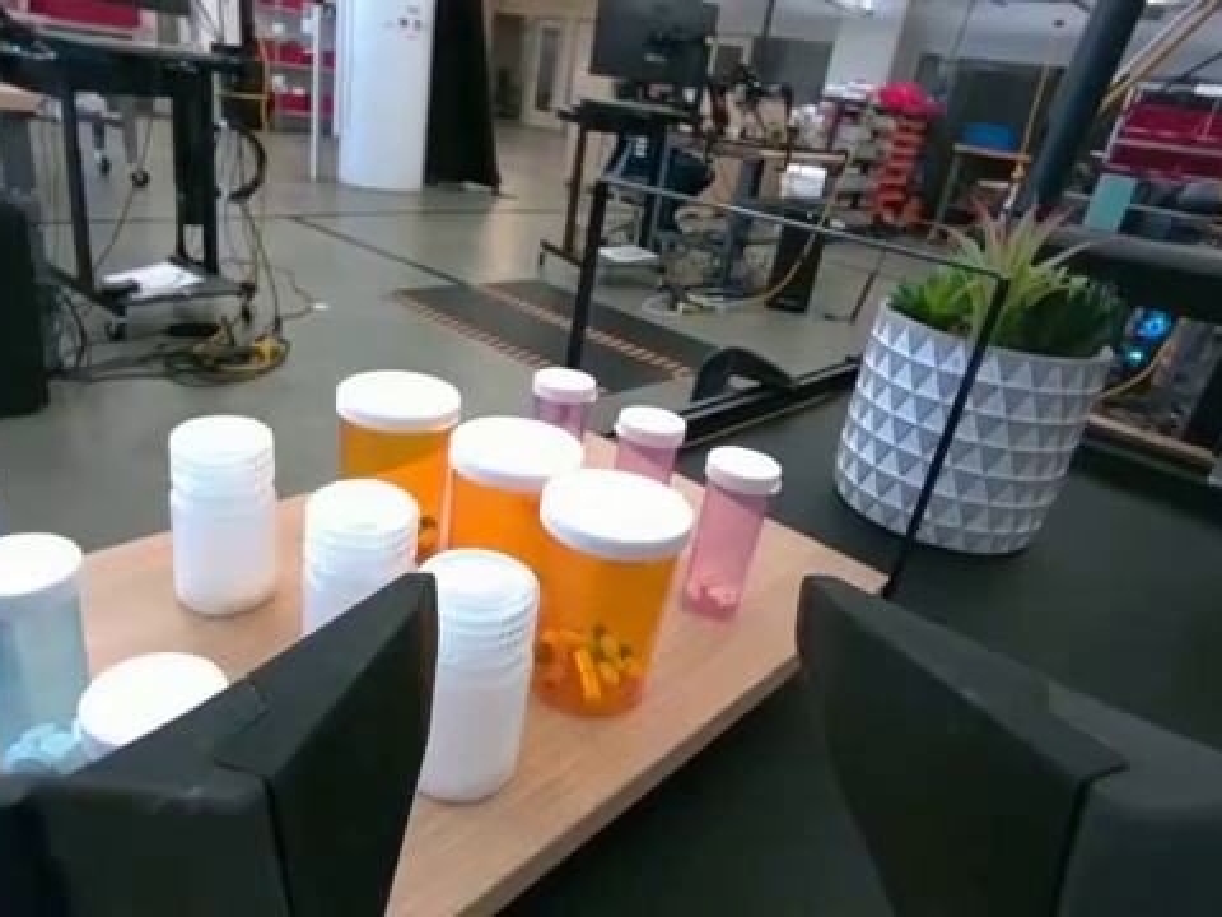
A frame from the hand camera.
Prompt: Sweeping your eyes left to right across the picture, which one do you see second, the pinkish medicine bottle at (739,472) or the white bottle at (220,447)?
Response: The pinkish medicine bottle

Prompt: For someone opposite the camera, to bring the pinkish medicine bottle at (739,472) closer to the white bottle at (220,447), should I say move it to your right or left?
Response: Right

